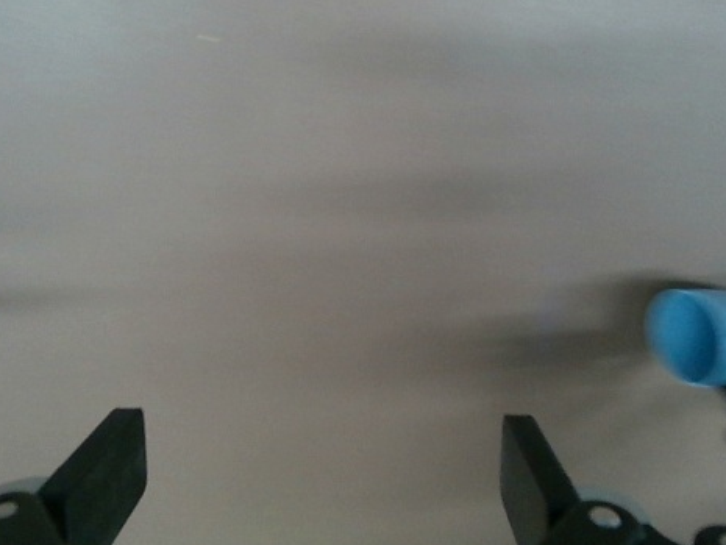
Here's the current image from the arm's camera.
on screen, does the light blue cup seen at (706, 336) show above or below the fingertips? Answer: In the image, the light blue cup seen at (706, 336) is above the fingertips.
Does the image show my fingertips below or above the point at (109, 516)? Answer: The fingertips appear above the point at (109, 516) in the image.
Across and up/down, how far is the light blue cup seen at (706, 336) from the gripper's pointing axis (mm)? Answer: The gripper should go 288 millimeters right and 61 millimeters down.
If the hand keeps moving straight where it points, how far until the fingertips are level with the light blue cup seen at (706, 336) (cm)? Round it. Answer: 32 centimeters or so.
